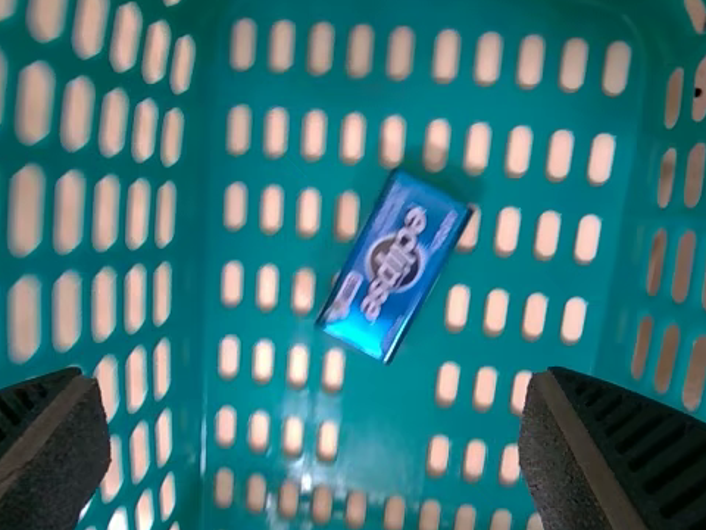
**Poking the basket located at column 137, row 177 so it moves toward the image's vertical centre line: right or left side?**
left

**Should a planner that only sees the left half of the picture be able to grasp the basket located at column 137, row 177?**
yes

